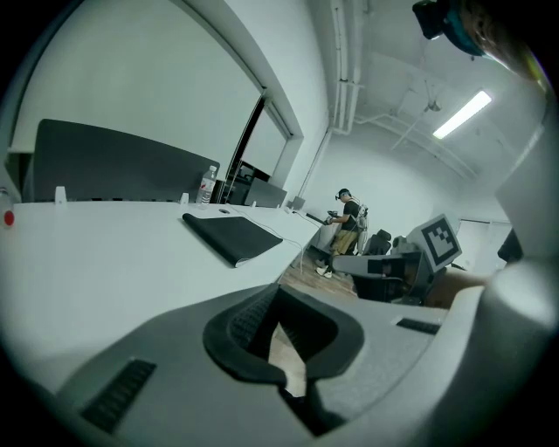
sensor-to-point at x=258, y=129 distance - 111 cm
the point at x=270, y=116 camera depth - 114 cm
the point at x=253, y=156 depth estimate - 125 cm
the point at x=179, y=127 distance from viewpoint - 50 cm
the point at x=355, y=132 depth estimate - 259 cm
